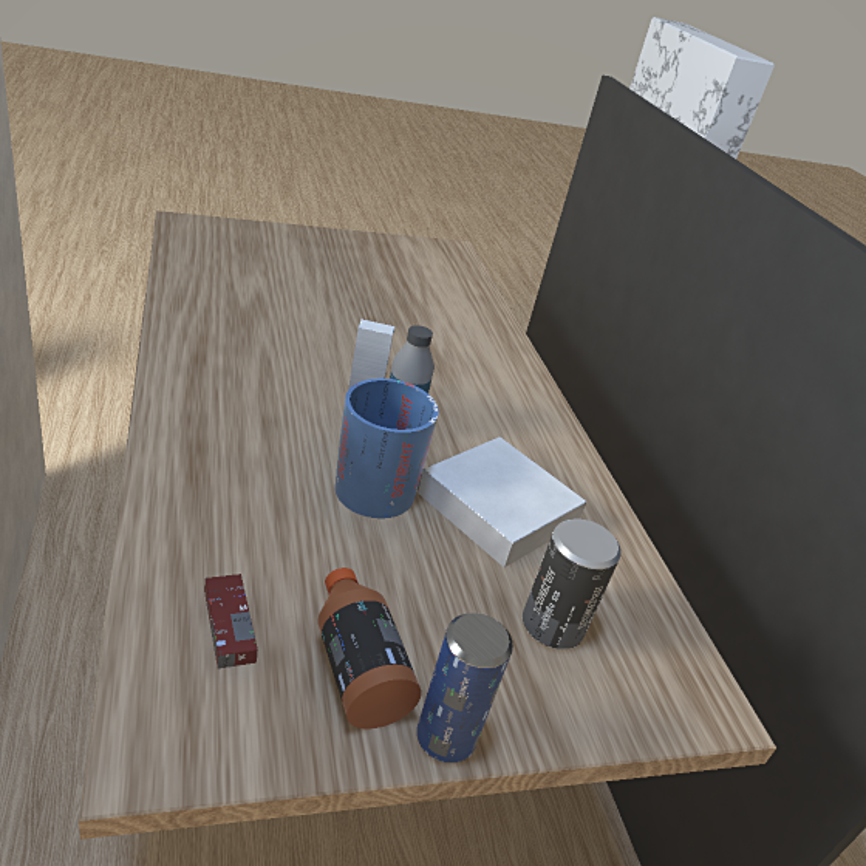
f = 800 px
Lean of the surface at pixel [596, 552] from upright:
90 degrees
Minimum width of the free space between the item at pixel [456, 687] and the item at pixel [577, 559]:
0.12 meters
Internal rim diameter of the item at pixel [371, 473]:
0.09 meters
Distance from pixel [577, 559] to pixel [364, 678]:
0.22 meters
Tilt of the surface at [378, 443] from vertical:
1 degree
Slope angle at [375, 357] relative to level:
90 degrees
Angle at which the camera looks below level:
35 degrees
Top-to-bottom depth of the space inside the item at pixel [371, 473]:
0.12 meters
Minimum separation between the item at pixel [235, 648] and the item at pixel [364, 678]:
0.06 meters
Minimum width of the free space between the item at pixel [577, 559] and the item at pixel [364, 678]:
0.15 meters
